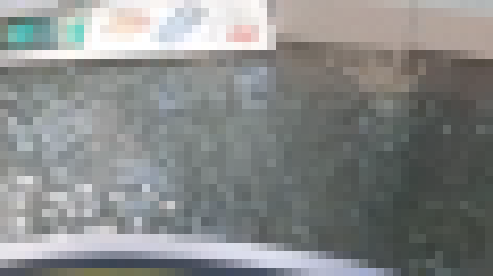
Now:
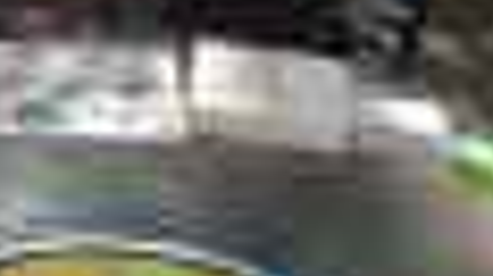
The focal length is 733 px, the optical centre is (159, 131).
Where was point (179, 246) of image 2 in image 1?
[268, 246]
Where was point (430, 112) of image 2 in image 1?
out of view
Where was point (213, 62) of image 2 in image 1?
out of view
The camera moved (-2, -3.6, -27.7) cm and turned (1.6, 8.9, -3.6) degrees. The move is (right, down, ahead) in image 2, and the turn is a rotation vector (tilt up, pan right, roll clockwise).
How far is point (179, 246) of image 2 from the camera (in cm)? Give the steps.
Match in image 1: (268, 246)
Lens distortion: small
Corrected for the turn = (268, 246) rotated by (-1.6, -8.9, 3.6) degrees = (146, 269)
Disparity in x = 146 - 179 = -33 px
Pixels from centre = 146 - 159 = -13 px
Depth = (focal length * move right - pixels from centre * move ahead) / disparity = (733 * (-2) - (-13) * (-27.7)) / (-33) = (-1466 - 360.1) / (-33) = -1826.1 / (-33) = 55.3 cm
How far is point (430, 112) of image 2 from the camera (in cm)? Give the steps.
Match in image 1: out of view, so can't triangulate
Depth by eye ≈ 70.5 cm
